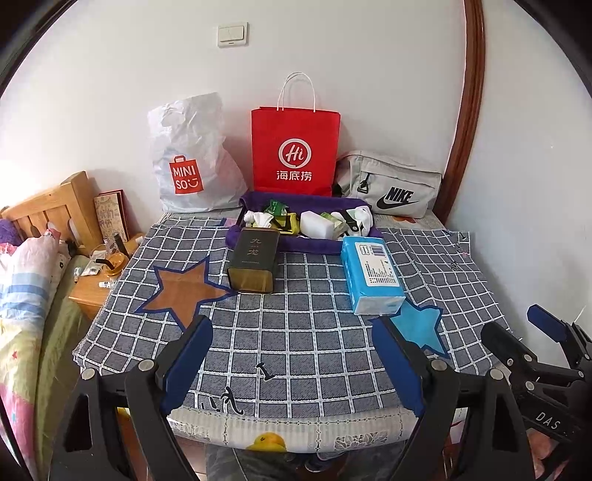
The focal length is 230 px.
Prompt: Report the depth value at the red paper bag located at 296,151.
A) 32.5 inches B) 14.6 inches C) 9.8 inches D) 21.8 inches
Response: D

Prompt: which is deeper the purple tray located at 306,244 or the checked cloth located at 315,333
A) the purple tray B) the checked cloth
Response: A

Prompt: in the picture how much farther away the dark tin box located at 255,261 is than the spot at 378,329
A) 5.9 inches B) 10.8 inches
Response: B

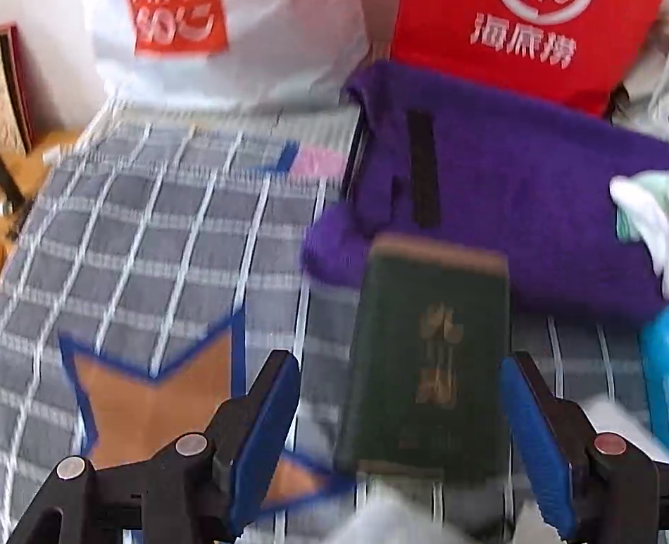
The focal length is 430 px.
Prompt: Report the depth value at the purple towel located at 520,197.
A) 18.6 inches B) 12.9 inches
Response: B

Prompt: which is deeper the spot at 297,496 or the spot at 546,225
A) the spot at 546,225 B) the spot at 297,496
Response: A

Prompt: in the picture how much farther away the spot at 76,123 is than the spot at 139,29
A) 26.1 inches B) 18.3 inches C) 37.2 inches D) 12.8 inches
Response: D

